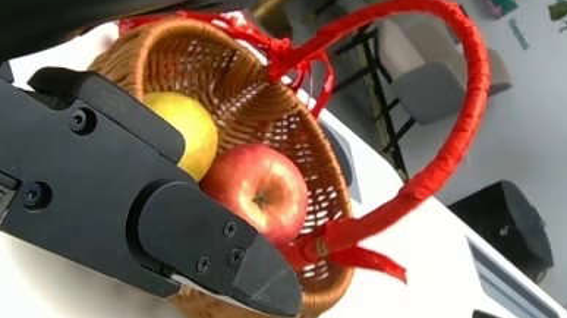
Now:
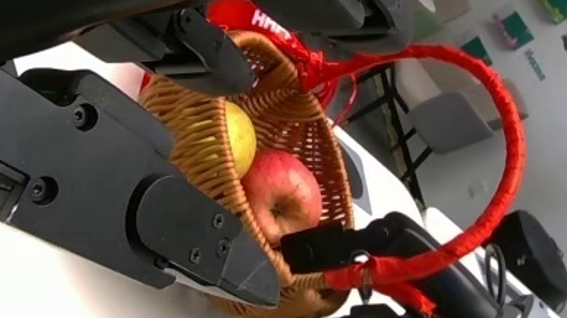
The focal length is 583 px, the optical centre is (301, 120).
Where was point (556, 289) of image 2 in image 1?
[537, 258]
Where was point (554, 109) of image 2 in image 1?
[537, 78]
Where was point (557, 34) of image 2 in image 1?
[542, 3]
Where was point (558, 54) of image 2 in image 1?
[544, 24]
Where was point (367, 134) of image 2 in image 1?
[348, 105]
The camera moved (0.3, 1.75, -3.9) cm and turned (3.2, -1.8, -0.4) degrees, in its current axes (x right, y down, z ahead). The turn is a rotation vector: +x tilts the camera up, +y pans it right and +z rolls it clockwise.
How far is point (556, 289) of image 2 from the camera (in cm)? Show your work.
Match in image 1: (537, 258)
Lens distortion: small
Without the rotation = (537, 258) rotated by (-3.2, 1.8, 0.4) degrees = (561, 297)
Disparity in y = 297 - 289 = 8 px, too small to triangulate
Estimated depth ~ 227.1 cm
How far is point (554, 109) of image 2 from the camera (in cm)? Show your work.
Match in image 1: (537, 78)
Lens distortion: small
Without the rotation = (537, 78) rotated by (-3.2, 1.8, 0.4) degrees = (558, 112)
Disparity in x = 558 - 554 = 4 px, too small to triangulate
Estimated depth ~ 303.9 cm
